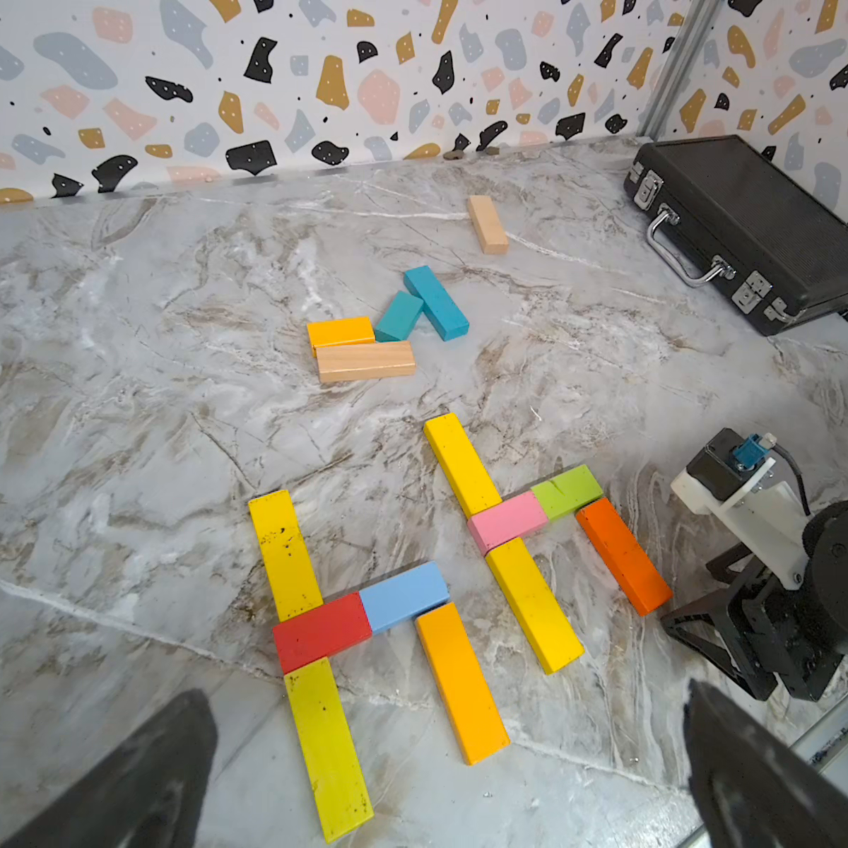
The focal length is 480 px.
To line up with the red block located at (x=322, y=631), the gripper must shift left.
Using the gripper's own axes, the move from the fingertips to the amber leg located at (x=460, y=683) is 1 centimetre right, 19 centimetres down and 15 centimetres forward.
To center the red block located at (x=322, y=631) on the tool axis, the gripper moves 8 centimetres left and 16 centimetres down.
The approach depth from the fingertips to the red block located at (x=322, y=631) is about 17 centimetres.
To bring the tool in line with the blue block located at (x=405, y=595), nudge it left.
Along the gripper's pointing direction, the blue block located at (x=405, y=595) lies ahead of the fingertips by 19 centimetres.
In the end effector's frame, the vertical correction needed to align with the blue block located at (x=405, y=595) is 16 centimetres down.
